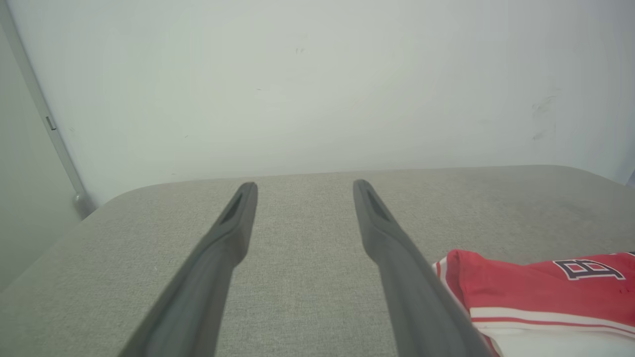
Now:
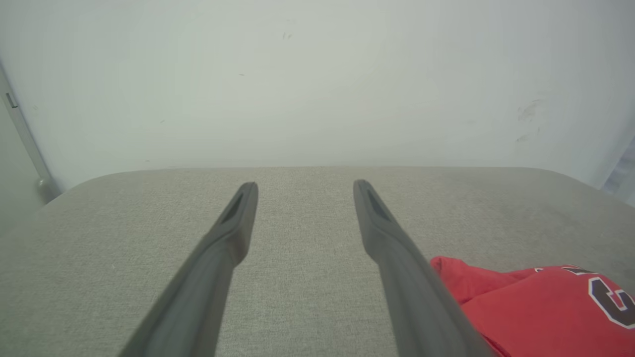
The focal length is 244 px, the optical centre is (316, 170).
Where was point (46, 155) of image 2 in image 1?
[81, 173]
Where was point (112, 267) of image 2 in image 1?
[155, 268]
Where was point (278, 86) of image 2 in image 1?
[293, 98]
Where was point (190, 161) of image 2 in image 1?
[213, 173]
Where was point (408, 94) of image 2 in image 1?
[418, 99]
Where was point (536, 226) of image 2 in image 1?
[552, 221]
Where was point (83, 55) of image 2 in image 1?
[114, 80]
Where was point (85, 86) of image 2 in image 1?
[117, 107]
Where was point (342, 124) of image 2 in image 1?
[355, 130]
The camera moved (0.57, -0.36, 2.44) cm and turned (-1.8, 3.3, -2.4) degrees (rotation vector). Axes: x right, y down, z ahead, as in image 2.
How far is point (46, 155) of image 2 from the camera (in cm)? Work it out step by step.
Same point in image 1: (81, 173)
Lens distortion: too large to triangulate
Depth ≈ 62.9 cm
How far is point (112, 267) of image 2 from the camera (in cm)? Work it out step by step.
Same point in image 1: (155, 268)
Lens distortion: too large to triangulate
Depth ≈ 25.3 cm
